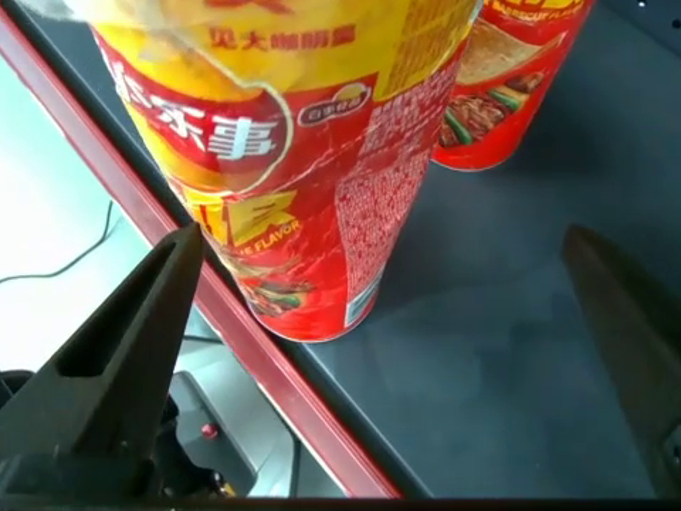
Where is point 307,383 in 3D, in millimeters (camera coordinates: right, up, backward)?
(-16, -61, -220)

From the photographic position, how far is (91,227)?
1.269 metres

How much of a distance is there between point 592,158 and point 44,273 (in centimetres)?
136.7

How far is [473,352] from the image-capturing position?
0.735 ft

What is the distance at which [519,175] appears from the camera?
0.835ft

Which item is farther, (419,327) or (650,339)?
(419,327)

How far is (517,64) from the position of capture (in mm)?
173

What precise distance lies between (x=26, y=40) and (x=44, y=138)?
1.254m

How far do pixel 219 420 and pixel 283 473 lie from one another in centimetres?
16.1

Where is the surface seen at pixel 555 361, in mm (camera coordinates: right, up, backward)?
(104, -51, -222)

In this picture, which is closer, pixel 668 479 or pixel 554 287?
pixel 668 479

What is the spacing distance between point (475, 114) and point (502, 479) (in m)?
0.164

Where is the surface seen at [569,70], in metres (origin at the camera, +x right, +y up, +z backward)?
(0.140, 0.113, -0.280)

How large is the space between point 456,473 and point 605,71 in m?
0.248

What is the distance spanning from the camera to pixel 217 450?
35.39 inches

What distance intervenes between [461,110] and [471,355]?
4.53 inches

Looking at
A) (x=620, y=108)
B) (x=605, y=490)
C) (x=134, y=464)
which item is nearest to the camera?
(x=134, y=464)

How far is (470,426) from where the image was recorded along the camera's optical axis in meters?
0.213

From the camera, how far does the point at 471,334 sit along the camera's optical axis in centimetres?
22.7

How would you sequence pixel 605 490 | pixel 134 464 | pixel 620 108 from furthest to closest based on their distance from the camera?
pixel 620 108 > pixel 605 490 > pixel 134 464

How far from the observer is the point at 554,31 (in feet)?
0.523

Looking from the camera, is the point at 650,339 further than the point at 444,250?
No

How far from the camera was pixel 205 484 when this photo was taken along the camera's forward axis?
0.881 m
